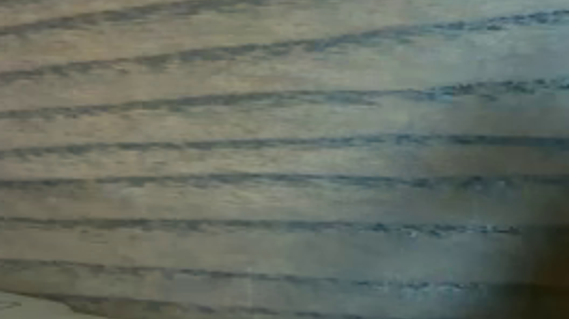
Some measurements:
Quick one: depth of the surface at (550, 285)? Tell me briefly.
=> The surface at (550, 285) is at a depth of 103 mm.
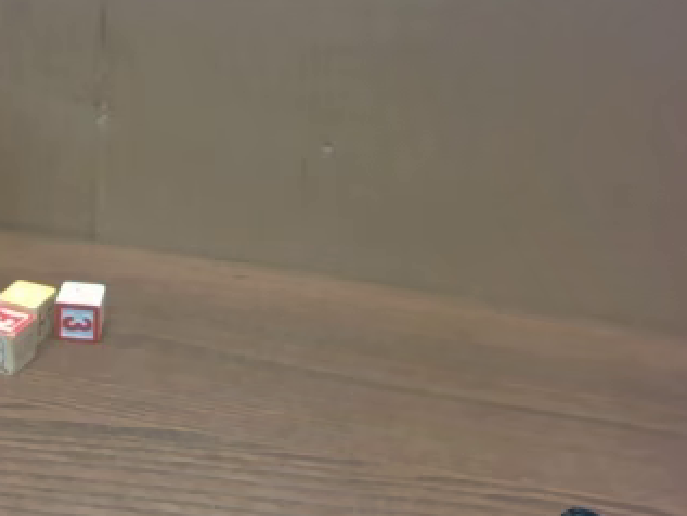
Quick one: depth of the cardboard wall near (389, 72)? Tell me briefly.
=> The cardboard wall near (389, 72) is at a depth of 574 mm.
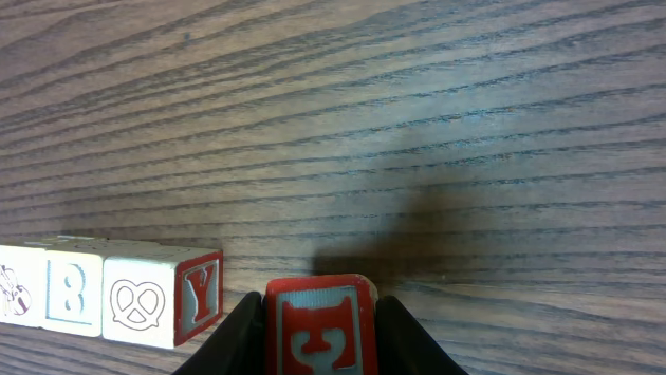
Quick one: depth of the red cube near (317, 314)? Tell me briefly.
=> The red cube near (317, 314) is at a depth of 83 mm.
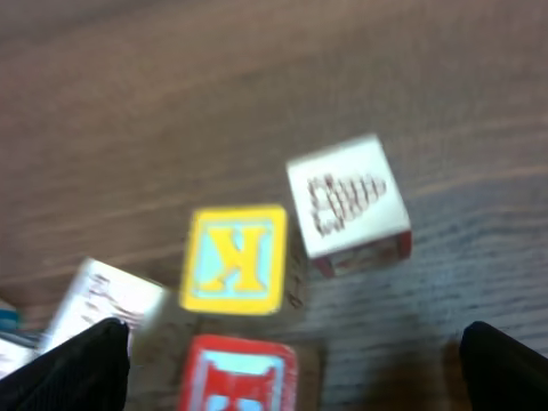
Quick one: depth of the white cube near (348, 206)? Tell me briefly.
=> The white cube near (348, 206) is at a depth of 104 mm.
